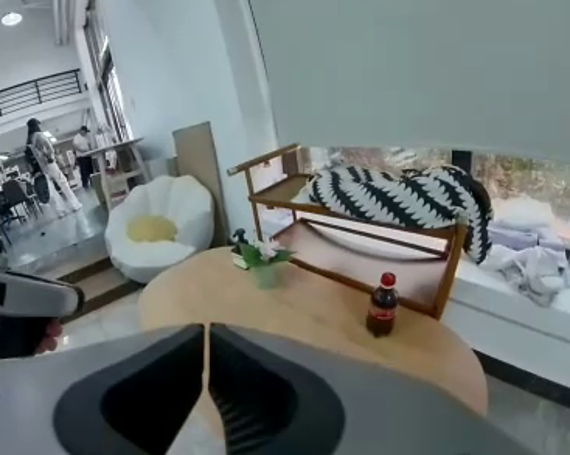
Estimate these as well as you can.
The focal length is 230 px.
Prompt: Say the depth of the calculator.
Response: I can't tell, because I don't see any calculator.

Prompt: Is there a white beanbag chair in view?
Response: yes

